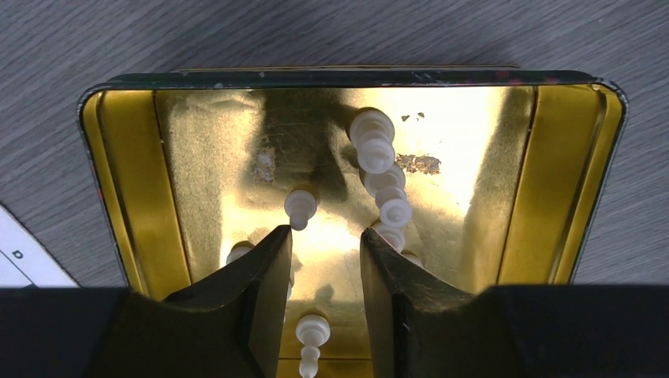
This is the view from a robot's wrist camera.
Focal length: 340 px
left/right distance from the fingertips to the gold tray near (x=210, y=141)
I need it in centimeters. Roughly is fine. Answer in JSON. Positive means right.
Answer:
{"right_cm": -5}
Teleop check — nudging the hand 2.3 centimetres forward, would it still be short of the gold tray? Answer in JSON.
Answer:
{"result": true}
